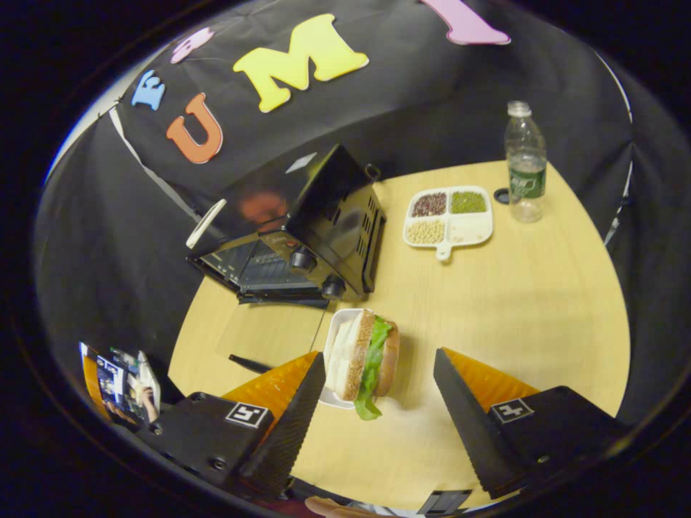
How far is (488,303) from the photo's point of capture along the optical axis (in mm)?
257

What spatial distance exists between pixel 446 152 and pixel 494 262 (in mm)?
404

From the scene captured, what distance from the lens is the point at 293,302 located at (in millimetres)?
417

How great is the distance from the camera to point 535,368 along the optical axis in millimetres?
168

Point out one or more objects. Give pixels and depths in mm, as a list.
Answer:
- sandwich [366, 359]: 187 mm

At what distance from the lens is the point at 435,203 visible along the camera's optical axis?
1.393 feet

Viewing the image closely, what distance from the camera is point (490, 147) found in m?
0.451

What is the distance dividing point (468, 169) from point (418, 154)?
15.1cm

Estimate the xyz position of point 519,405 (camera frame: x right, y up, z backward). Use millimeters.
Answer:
(64, -64, -52)

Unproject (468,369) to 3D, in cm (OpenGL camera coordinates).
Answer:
(6.4, -6.7, -9.8)

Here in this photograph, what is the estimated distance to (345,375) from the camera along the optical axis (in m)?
0.182

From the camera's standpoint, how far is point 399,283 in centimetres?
35.4

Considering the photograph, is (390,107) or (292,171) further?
(390,107)

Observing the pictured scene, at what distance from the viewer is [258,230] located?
0.265 m

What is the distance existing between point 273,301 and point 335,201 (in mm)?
265

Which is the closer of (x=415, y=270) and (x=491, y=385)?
(x=491, y=385)

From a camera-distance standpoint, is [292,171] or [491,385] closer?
[491,385]

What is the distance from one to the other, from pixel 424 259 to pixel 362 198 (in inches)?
6.24
